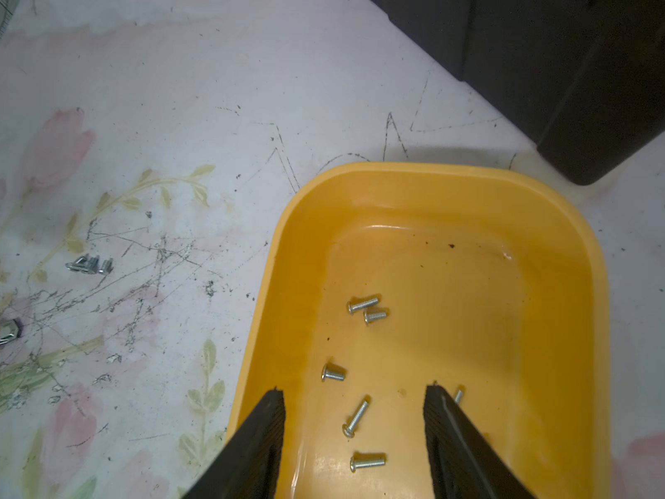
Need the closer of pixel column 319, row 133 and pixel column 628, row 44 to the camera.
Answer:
pixel column 628, row 44
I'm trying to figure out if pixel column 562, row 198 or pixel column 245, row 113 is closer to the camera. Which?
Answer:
pixel column 562, row 198
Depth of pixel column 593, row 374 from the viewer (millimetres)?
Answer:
107
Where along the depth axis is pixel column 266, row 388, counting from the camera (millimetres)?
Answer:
170
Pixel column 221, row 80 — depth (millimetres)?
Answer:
310
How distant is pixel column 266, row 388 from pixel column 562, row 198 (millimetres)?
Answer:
183
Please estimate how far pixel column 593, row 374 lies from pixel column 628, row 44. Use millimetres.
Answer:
115
